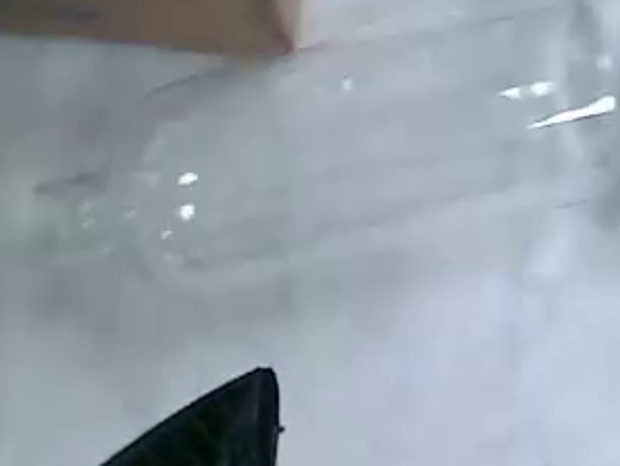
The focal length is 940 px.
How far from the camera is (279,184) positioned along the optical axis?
213mm

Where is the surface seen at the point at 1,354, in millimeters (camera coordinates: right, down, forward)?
(-69, 27, 211)

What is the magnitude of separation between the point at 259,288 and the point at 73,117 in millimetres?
58

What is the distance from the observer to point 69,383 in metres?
0.209

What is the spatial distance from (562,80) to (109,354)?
4.66 inches

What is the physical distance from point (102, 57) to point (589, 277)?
12.1 centimetres

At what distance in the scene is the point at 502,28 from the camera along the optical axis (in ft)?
0.704

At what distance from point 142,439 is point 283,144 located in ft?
0.351

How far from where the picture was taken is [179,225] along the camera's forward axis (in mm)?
213

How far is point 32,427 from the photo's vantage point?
20.7 centimetres

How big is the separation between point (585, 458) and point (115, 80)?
5.33 inches

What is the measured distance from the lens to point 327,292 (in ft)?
0.683

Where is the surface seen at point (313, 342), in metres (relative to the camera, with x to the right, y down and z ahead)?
(0.001, 0.024, 0.207)

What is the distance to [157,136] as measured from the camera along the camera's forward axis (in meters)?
0.217

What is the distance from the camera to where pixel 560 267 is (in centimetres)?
20.5

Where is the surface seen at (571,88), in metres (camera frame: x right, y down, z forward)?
(0.058, -0.032, 0.211)

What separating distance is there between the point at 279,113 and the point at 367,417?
2.80 inches

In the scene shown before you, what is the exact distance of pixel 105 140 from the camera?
21.7 cm
